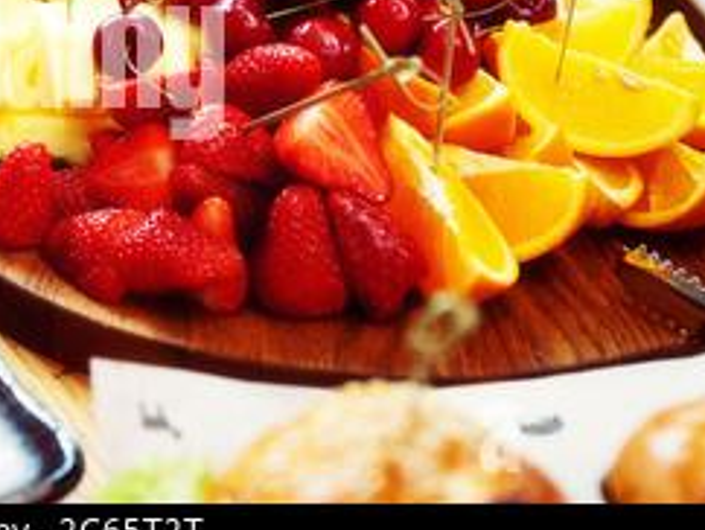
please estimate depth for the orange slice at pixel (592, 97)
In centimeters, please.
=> approx. 75.7 centimeters
